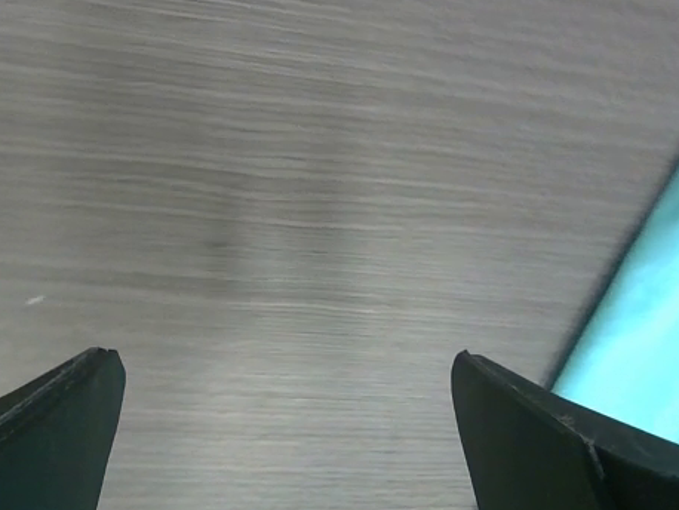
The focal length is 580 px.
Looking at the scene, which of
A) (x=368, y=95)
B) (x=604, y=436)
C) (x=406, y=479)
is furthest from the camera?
(x=406, y=479)

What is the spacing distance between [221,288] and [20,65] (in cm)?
11.8

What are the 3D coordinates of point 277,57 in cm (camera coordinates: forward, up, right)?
(24.5, 8.1, -2.6)

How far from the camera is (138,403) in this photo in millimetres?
245

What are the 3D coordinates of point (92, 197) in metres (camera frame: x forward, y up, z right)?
(0.233, 0.023, -0.101)

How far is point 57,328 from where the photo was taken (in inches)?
9.21

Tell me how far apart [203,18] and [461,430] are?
18.7cm

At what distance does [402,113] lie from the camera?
26.0cm

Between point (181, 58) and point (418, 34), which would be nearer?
point (181, 58)

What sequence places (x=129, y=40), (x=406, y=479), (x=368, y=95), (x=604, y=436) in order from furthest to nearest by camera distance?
(x=406, y=479), (x=368, y=95), (x=129, y=40), (x=604, y=436)

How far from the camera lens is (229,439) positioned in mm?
256

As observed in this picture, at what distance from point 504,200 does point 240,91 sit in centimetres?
12.8

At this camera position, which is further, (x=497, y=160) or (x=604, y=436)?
(x=497, y=160)

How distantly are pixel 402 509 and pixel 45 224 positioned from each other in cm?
20.9

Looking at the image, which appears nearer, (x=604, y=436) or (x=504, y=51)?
(x=604, y=436)

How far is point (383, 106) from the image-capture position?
257 millimetres

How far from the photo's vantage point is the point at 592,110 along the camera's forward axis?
0.28m

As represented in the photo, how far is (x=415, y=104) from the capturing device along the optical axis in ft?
0.85

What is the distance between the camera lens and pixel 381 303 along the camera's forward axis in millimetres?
266

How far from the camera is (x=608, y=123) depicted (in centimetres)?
28.3

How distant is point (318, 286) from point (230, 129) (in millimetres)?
77

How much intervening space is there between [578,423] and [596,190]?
0.21 m

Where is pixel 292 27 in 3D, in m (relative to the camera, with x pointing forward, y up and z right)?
(0.245, 0.093, -0.020)
